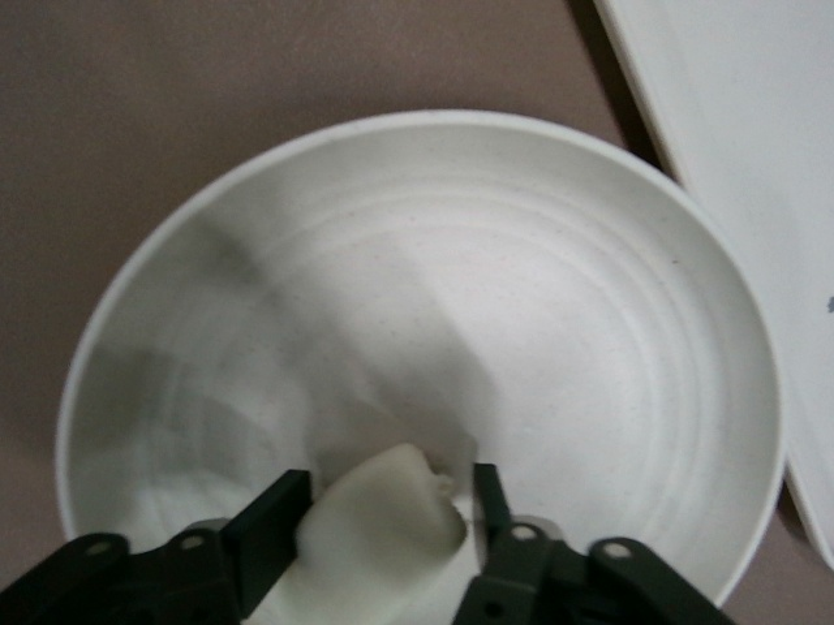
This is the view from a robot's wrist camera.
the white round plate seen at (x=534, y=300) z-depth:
14.8 centimeters
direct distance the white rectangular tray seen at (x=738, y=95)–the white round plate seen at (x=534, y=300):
7.8 centimeters
